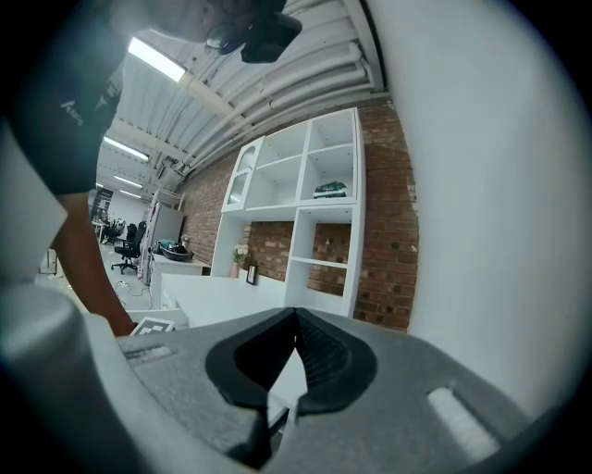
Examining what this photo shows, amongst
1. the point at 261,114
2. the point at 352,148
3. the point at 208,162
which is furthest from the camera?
the point at 208,162

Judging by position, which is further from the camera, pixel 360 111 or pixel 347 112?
pixel 360 111

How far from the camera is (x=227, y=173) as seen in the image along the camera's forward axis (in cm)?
192.9

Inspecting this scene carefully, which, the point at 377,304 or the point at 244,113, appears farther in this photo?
the point at 244,113

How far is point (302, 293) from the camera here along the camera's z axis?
785 mm

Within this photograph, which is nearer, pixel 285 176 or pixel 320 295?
pixel 320 295

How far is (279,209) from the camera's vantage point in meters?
0.803

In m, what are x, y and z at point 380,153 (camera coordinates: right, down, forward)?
(0.617, -0.605, 0.848)

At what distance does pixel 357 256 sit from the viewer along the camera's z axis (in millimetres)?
537

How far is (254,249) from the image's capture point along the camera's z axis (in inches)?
49.18

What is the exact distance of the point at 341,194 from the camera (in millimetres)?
597

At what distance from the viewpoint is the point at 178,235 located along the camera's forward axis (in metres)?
2.330

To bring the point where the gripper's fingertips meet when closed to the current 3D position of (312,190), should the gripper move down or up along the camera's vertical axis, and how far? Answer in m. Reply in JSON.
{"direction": "up", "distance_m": 0.323}

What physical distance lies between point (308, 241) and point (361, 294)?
0.444 metres

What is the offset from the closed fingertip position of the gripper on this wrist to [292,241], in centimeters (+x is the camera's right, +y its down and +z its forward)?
(-1.1, -2.6, 56.5)

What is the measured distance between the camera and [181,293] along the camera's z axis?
51.1 centimetres

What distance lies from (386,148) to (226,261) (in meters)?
1.573

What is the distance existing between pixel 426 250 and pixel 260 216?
1042 millimetres

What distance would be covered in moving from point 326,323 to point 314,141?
1017mm

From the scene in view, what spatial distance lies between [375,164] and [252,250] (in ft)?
4.026

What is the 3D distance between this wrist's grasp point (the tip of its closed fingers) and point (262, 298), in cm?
75.3

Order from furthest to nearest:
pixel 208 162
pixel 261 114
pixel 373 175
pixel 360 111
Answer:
pixel 208 162
pixel 261 114
pixel 360 111
pixel 373 175

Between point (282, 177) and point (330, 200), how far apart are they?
0.587 meters

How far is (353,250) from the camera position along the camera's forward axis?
1.680 ft

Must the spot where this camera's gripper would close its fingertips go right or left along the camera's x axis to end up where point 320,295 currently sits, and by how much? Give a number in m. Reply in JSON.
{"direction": "right", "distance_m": 0.144}

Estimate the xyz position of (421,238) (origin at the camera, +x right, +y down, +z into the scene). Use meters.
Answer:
(0.667, 0.015, 0.601)

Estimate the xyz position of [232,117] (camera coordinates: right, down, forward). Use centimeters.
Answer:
(-81.8, -151.7, 137.7)
